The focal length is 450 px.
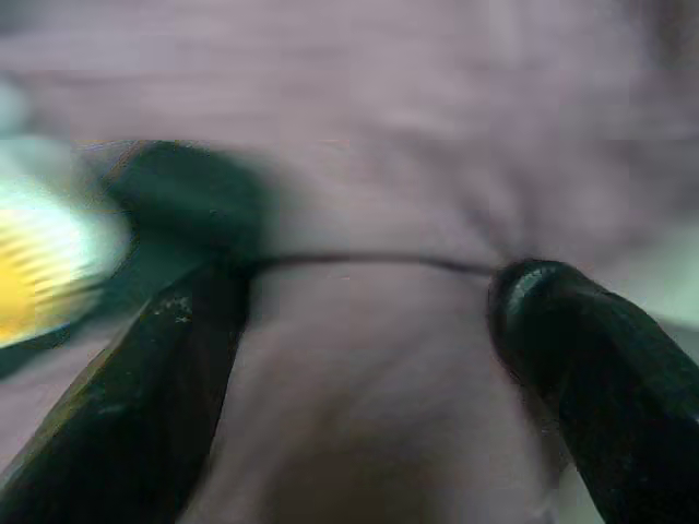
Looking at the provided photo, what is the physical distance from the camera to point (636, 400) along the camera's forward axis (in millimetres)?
67

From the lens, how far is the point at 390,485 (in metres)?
0.077

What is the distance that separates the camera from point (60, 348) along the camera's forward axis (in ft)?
0.273

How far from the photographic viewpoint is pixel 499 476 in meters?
0.080

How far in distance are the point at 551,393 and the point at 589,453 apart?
1.1cm

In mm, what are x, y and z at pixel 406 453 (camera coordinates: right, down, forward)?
(10, 35, 80)

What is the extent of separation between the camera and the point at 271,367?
83 millimetres

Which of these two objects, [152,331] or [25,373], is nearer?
[152,331]

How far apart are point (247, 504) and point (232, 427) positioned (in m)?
0.015

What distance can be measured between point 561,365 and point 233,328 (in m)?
0.068

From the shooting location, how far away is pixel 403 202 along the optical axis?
0.090 meters

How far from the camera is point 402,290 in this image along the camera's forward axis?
91 millimetres

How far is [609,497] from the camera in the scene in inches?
2.40

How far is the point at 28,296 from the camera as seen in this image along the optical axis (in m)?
0.079

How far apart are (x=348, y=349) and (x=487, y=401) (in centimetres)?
2.9

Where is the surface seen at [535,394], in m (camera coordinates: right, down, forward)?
(0.029, 0.021, 0.071)

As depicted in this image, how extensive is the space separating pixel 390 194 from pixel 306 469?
0.054 metres

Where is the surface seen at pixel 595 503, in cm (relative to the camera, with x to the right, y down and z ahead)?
(3.3, 3.3, 6.0)

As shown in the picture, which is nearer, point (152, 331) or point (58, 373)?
point (152, 331)
